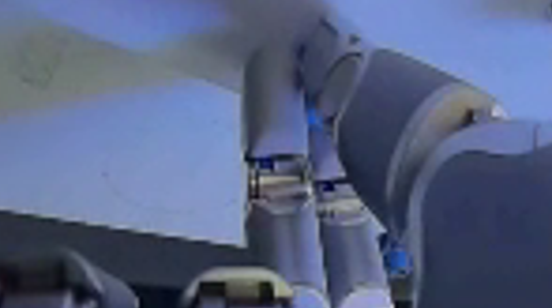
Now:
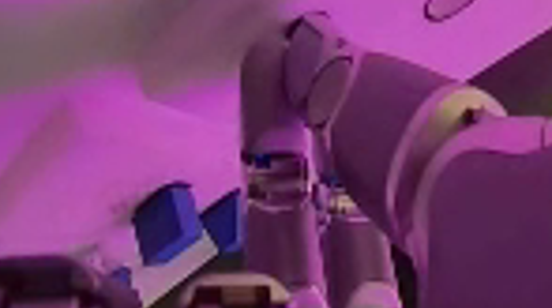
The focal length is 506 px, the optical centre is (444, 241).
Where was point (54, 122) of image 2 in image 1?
out of view
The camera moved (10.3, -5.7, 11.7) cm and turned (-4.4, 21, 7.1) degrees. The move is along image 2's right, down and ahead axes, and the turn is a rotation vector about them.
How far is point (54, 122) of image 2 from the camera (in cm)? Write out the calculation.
Same point in image 1: out of view, so can't triangulate
Depth by eye: about 10.6 cm
